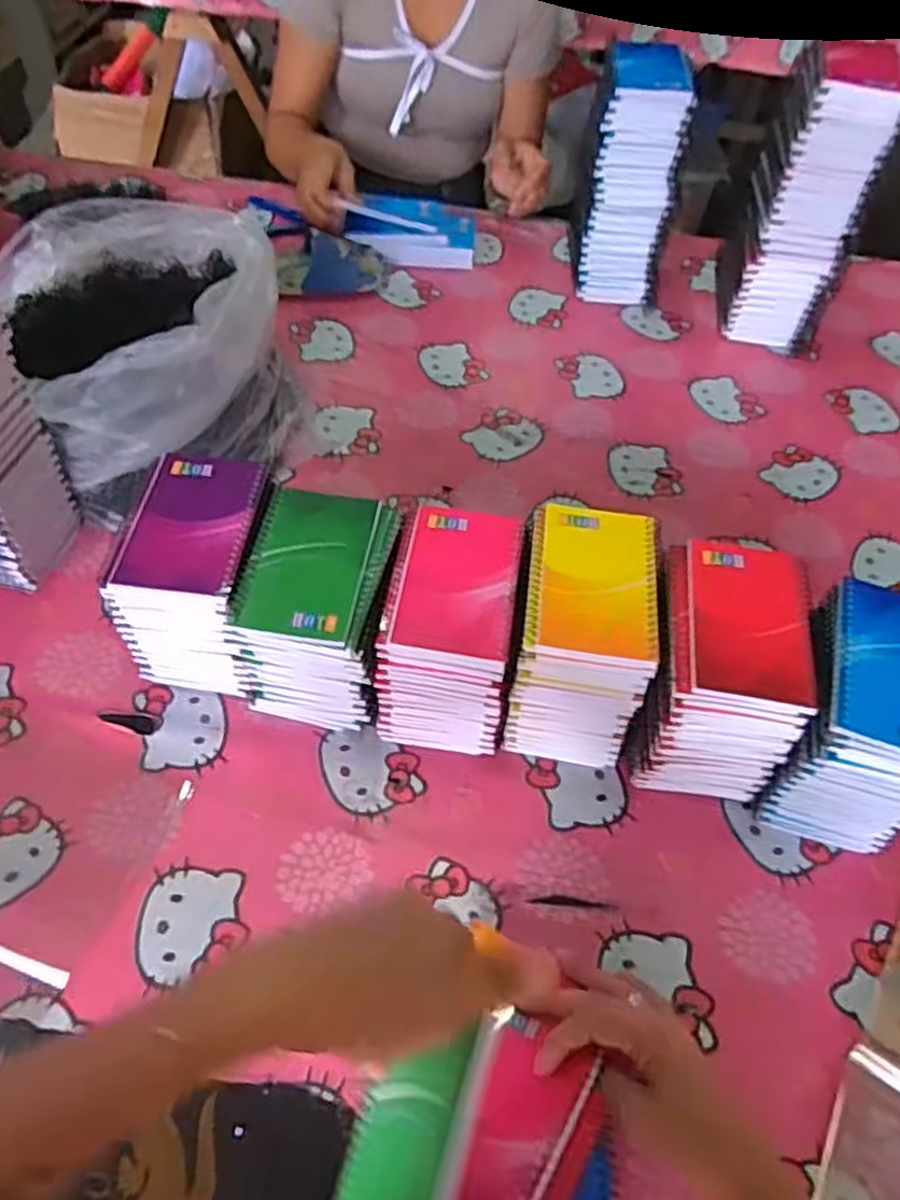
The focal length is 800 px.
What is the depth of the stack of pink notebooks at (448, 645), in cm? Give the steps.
Opposite edges: (457, 508), (428, 749)
True size: about 18.8 cm
Size in the image = sqrt((457 - 428)^2 + (749 - 508)^2) = 243 px
Distance = focal length * true size / size in the image = 800 * 18.8 / 243 = 61.9 cm
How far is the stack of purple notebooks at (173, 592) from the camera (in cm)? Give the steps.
Opposite edges: (194, 459), (168, 687)
True size: about 18.1 cm
Size in the image = sqrt((194 - 168)^2 + (687 - 459)^2) = 229 px
Distance = focal length * true size / size in the image = 800 * 18.1 / 229 = 63.2 cm
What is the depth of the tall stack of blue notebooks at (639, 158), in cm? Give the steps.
Opposite edges: (655, 42), (603, 304)
True size: about 32.0 cm
Size in the image = sqrt((655 - 603)^2 + (304 - 42)^2) = 267 px
Distance = focal length * true size / size in the image = 800 * 32.0 / 267 = 95.9 cm
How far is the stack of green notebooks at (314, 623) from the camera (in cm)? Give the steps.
Opposite edges: (325, 493), (289, 721)
True size: about 17.9 cm
Size in the image = sqrt((325 - 289)^2 + (721 - 493)^2) = 231 px
Distance = focal length * true size / size in the image = 800 * 17.9 / 231 = 62.0 cm
